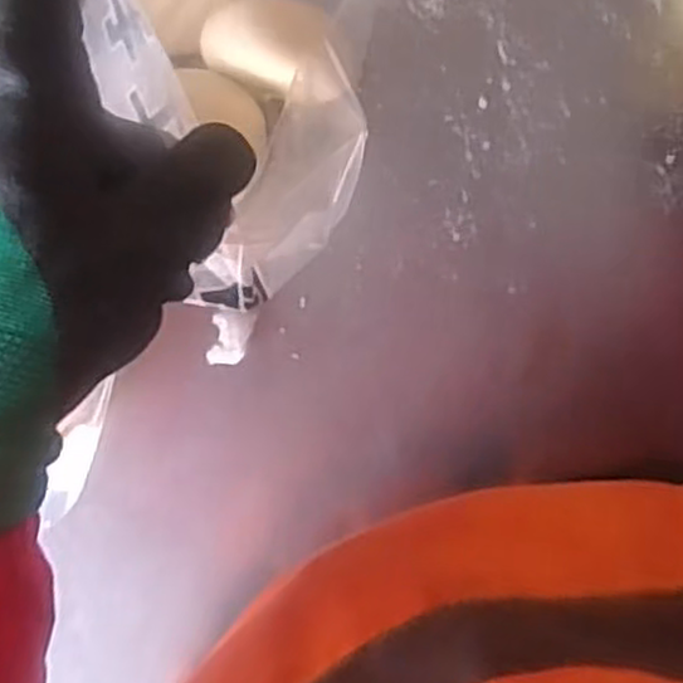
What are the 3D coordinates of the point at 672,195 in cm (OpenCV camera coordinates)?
(18.0, -7.9, 47.1)

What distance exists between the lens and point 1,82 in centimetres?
26.3

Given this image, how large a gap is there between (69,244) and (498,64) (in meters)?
0.291

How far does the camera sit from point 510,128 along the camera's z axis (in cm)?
47.6

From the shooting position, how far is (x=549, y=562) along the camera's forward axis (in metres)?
0.310

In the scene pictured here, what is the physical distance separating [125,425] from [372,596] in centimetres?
26.8

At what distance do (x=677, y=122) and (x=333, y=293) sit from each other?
211mm

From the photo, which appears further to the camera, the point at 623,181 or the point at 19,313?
the point at 623,181

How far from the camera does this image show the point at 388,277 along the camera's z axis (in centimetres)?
50.6

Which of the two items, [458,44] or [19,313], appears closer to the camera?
[19,313]

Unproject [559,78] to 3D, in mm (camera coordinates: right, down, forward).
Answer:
(119, -142, 466)

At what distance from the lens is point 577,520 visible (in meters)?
0.333

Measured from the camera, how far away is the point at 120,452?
54.0cm

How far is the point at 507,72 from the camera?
18.40 inches

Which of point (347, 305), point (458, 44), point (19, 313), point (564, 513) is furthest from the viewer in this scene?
point (347, 305)

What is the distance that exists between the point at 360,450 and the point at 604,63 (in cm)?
25.6

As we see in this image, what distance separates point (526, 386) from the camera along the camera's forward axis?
20.26 inches

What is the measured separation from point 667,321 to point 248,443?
24.5cm

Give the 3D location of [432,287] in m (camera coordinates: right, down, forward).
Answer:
(0.052, -0.032, 0.505)

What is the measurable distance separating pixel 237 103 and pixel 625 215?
0.721ft

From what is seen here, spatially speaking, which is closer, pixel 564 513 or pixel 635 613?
pixel 635 613

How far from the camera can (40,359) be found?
0.258 metres

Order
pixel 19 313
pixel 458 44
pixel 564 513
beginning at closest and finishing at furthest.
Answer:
pixel 19 313, pixel 564 513, pixel 458 44
